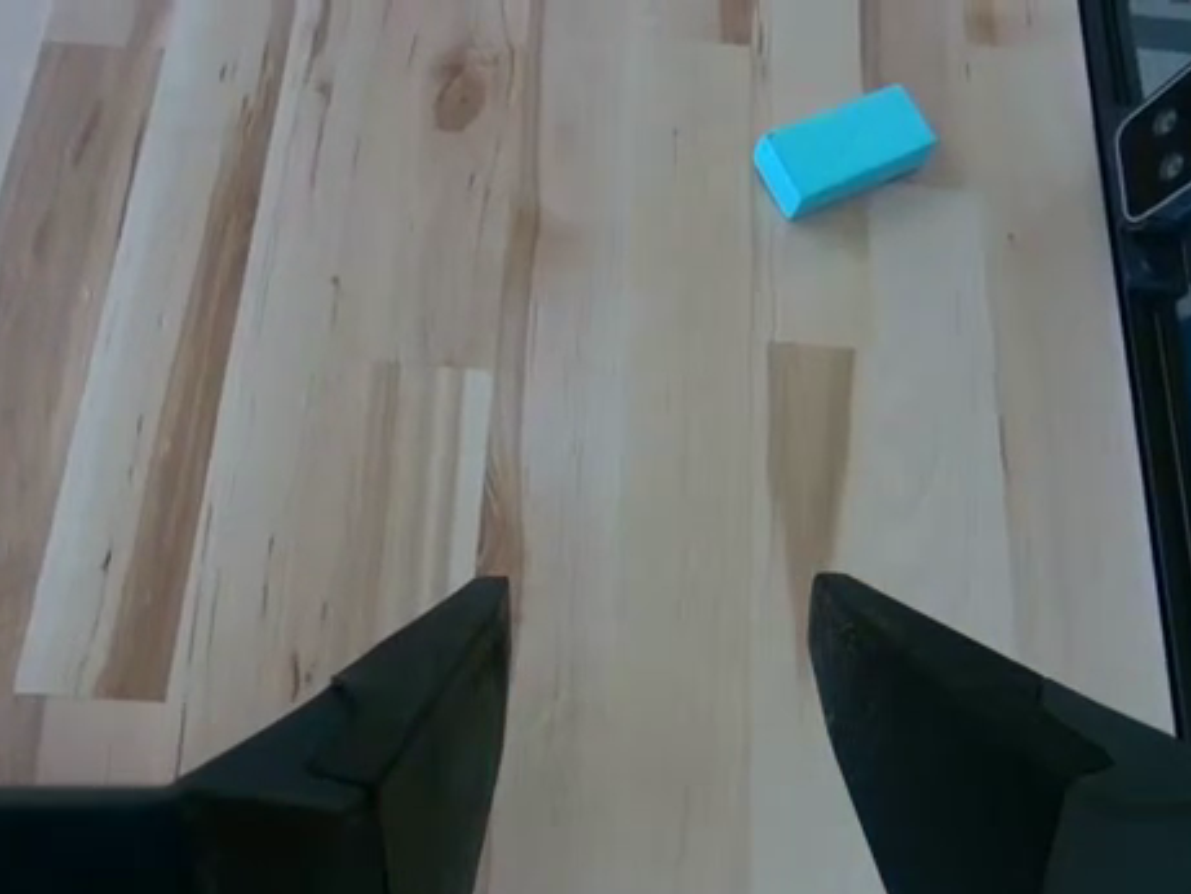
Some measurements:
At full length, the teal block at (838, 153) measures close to 0.064 m.
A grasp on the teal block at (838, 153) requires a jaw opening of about 0.031 m.
